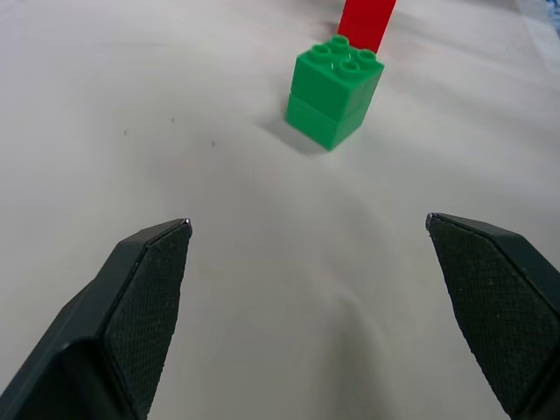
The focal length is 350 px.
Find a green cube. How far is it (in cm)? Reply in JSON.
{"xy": [337, 76], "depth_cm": 15.5}
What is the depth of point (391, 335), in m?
0.120
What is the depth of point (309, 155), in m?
0.174
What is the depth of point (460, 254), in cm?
8.5
